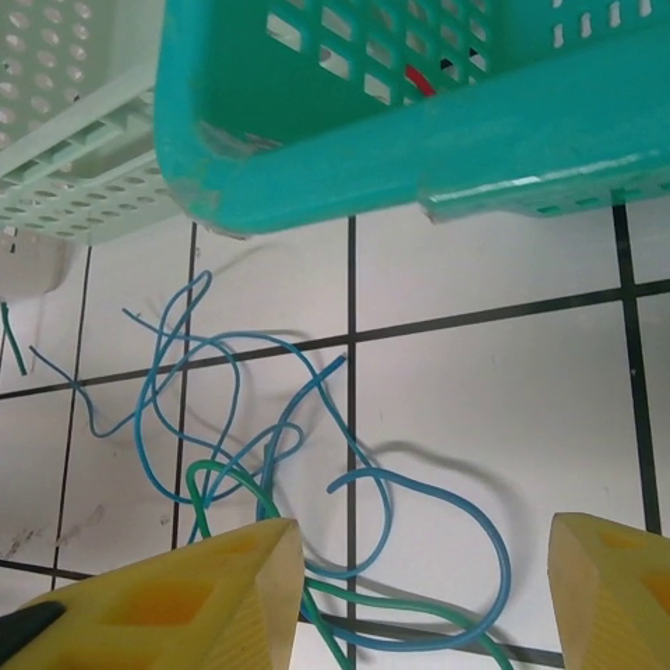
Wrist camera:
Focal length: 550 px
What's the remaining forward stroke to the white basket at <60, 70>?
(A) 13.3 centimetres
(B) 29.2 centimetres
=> (B)
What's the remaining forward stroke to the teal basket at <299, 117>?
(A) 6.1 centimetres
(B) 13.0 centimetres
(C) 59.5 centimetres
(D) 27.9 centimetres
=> (A)
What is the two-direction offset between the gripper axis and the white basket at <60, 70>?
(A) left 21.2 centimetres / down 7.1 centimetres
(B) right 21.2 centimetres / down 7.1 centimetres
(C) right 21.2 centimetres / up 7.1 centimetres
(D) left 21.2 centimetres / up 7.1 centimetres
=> (D)
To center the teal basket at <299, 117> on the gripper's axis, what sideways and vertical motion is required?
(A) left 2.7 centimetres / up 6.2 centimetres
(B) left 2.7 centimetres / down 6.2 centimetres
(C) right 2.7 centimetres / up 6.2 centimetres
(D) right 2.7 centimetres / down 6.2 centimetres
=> (A)
